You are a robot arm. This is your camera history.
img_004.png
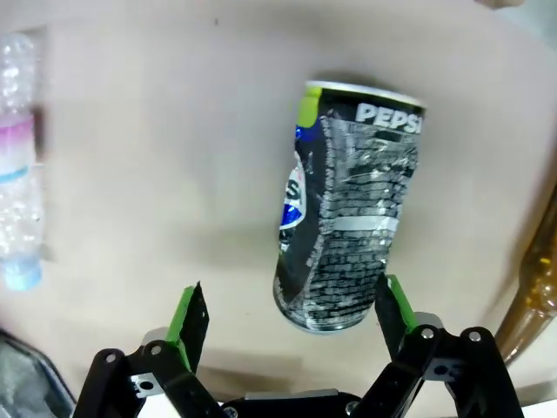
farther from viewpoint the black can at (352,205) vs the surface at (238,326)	the surface at (238,326)
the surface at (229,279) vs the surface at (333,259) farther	the surface at (229,279)
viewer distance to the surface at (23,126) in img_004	6 inches
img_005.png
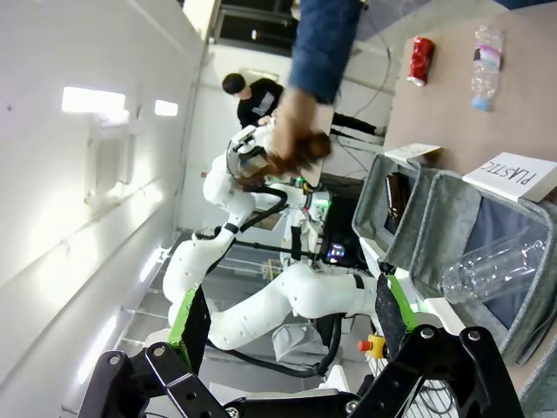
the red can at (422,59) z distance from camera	28 inches
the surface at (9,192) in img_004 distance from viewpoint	6 inches
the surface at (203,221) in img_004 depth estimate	7 inches
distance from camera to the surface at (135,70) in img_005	110 inches
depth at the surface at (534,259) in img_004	6 inches
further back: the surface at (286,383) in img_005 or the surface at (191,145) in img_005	the surface at (191,145) in img_005
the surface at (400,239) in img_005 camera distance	24 inches
